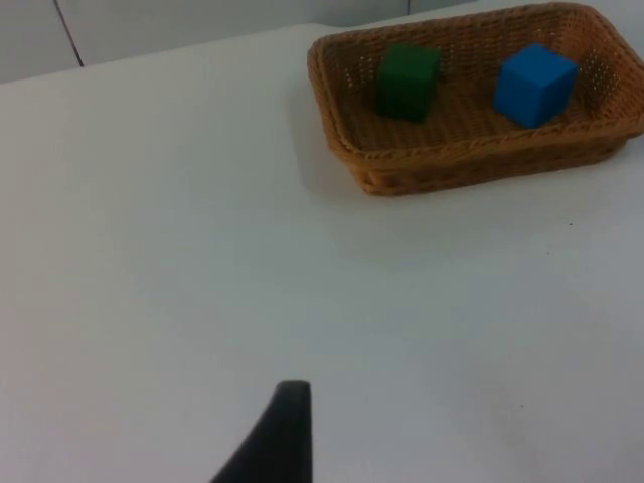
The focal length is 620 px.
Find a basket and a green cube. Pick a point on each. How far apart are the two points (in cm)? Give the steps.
Basket: at (348, 150), depth ~ 49.6 cm
Green cube: at (407, 79), depth ~ 56.4 cm
Difference in the image plane ~ 9.4 cm
Depth difference = 56.4 - 49.6 = 6.8 cm
Total distance = sqrt(difference in the image plane**2 + depth difference**2) = sqrt(9.4**2 + 6.8**2) = 11.6 cm
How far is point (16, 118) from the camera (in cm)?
65.6
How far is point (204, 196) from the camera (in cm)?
56.6
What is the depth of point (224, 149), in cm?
60.7
